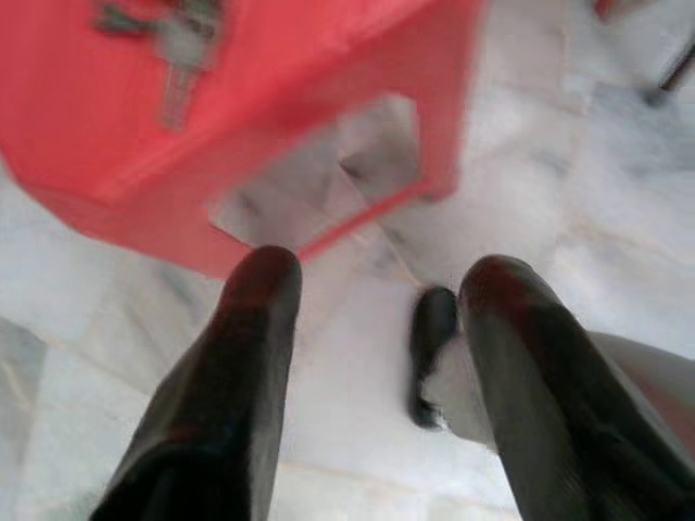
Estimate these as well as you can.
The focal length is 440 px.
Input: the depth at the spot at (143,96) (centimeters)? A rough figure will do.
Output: Looks like 22 cm.
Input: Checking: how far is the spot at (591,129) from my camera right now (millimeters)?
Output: About 631 mm.
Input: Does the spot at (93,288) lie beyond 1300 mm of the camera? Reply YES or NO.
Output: NO
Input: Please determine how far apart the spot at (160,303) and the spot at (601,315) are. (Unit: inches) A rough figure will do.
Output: They're about 26 in apart.
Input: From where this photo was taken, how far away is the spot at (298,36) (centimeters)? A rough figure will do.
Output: About 21 cm from the camera.
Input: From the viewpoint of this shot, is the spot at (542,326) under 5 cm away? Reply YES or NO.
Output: NO
